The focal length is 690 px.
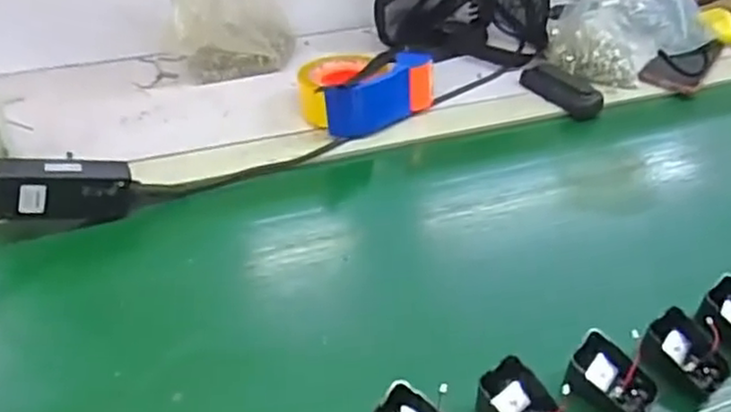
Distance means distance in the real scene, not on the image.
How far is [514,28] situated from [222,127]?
46.0 cm

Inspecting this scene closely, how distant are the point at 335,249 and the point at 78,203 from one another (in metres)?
0.243

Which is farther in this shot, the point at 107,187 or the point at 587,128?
the point at 587,128

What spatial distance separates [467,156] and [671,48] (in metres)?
0.280

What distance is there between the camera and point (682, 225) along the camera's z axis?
70.9cm

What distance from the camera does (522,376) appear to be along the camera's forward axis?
0.531 meters

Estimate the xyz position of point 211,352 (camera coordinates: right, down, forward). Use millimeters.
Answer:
(-124, 118, 570)

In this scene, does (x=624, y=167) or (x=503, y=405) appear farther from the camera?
(x=624, y=167)

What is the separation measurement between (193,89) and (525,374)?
1.844 feet

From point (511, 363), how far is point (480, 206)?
0.253 metres

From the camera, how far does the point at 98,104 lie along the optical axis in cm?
85.2

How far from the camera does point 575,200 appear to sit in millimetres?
741

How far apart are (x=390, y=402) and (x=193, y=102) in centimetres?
49.7

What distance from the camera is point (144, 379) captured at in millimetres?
553

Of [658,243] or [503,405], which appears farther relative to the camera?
[658,243]

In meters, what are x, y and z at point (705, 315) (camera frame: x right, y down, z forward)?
(0.293, 0.094, 0.581)

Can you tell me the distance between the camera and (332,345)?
58.9cm

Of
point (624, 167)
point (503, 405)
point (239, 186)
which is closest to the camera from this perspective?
point (503, 405)

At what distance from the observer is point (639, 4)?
824mm

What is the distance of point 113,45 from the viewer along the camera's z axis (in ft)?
3.729

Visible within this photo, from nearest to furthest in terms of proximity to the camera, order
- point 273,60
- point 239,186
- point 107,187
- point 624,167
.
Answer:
point 107,187 < point 239,186 < point 624,167 < point 273,60

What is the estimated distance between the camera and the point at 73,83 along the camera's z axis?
881 millimetres

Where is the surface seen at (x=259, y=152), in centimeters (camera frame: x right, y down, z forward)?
(-11.4, -5.9, 75.4)
